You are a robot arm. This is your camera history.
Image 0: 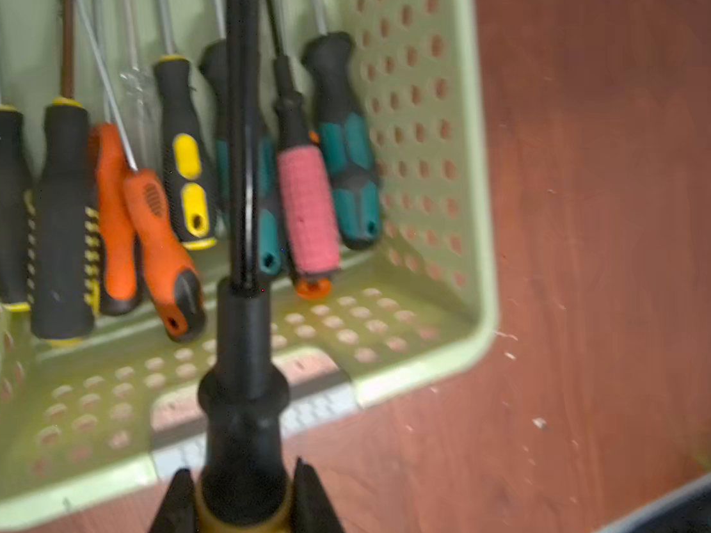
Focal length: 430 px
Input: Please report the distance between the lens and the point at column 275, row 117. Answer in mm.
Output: 211 millimetres.
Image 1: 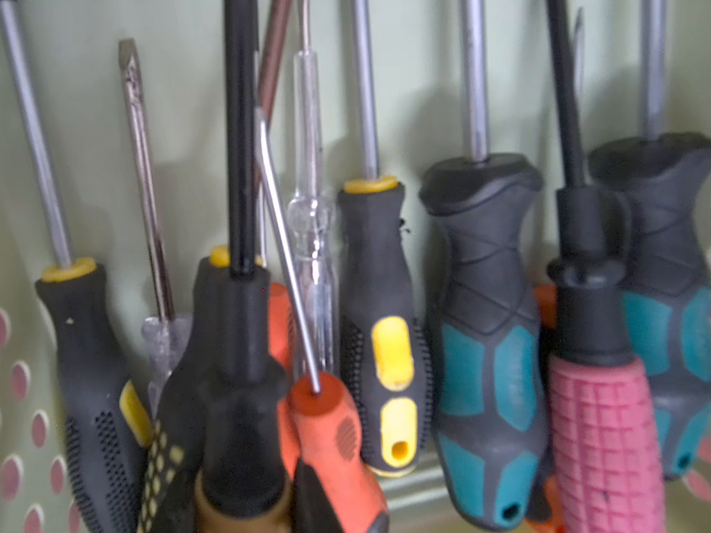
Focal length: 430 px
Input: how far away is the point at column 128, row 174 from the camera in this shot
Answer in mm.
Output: 110 millimetres.
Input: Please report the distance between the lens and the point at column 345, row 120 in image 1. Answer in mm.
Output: 124 millimetres.
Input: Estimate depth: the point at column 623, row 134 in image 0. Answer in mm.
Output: 328 millimetres.
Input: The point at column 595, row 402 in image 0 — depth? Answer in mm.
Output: 371 millimetres.
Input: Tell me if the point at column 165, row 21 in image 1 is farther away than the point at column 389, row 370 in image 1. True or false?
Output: False.
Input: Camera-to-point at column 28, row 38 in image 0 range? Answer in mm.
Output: 165 millimetres.
